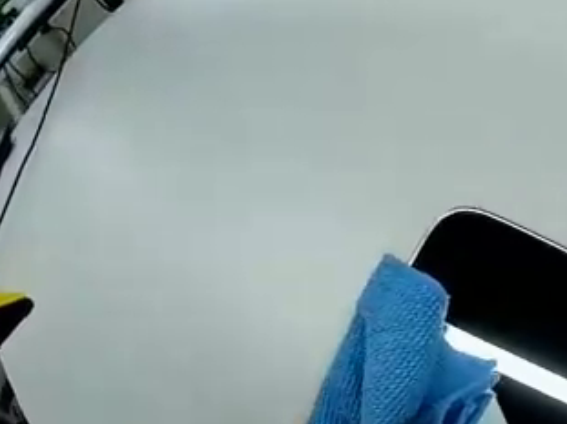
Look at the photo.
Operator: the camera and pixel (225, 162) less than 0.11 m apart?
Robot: No
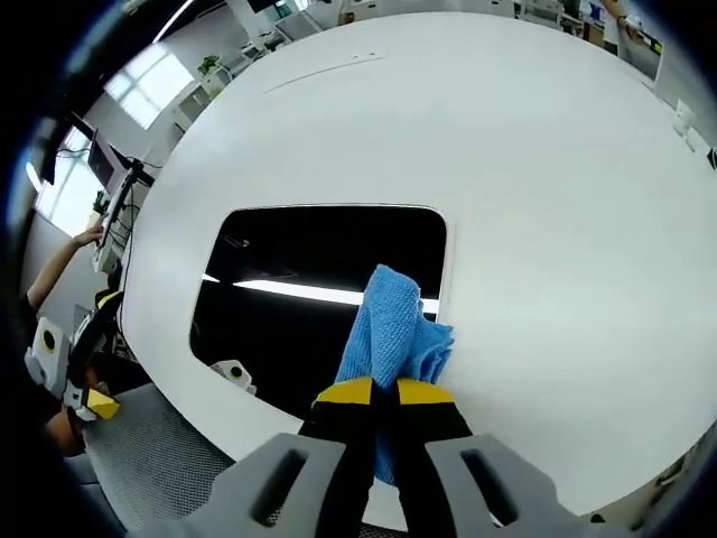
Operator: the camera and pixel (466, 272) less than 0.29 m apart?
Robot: Yes
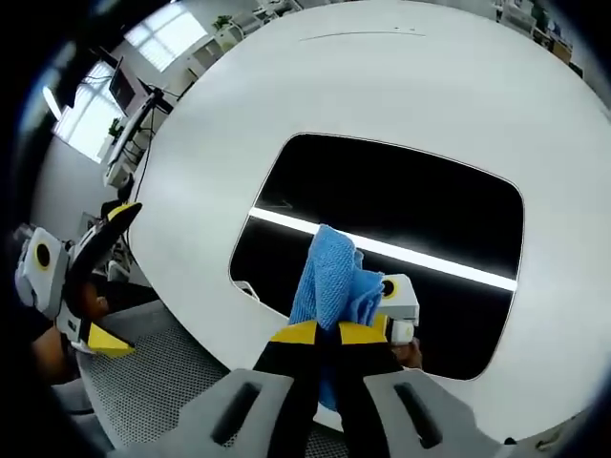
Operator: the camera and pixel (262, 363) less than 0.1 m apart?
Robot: Yes
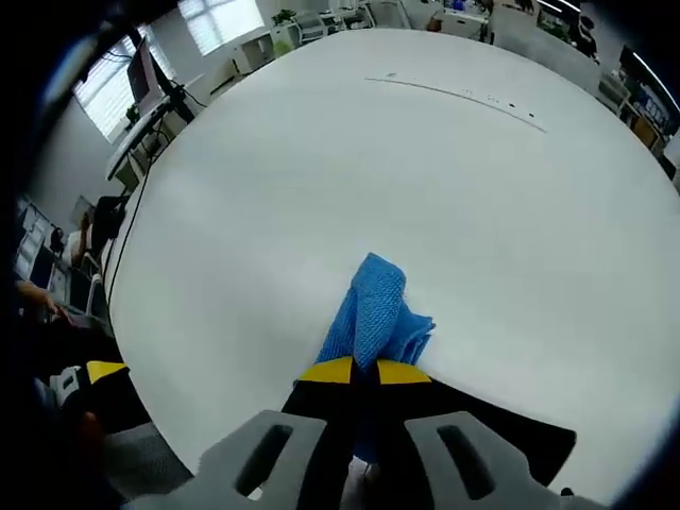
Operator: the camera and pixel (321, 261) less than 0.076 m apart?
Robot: No
